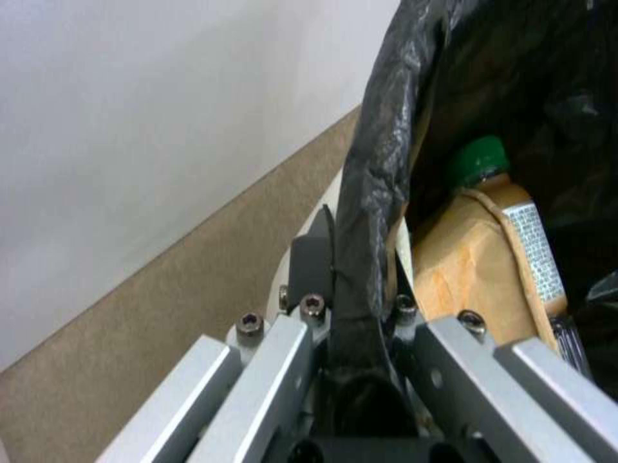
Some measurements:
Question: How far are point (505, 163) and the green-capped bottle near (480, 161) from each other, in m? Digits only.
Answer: 0.015

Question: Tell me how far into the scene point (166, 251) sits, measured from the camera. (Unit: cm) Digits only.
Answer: 47.6

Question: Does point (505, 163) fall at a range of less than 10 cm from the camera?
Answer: No

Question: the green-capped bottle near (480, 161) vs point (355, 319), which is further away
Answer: green-capped bottle near (480, 161)

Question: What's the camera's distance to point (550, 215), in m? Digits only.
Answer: 0.205

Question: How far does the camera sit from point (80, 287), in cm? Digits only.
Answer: 39.7

